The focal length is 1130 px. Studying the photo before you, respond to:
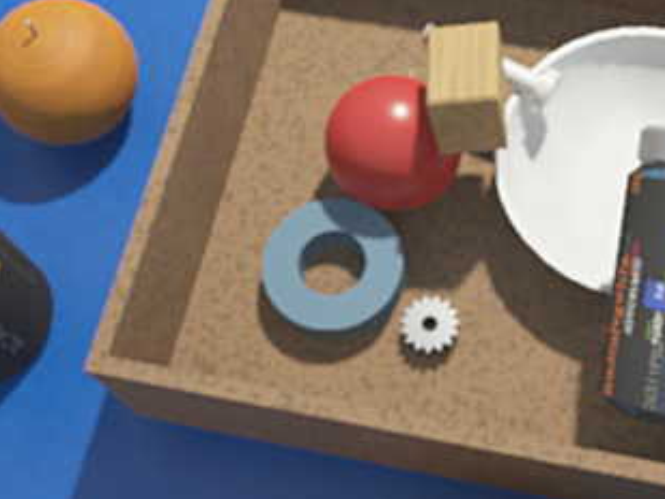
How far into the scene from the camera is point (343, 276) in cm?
53.7

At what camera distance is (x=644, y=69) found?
534 millimetres

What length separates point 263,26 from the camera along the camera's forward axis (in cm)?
57.7

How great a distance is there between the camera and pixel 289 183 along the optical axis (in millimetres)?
559

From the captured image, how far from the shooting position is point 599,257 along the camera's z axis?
515 millimetres

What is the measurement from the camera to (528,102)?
526 mm
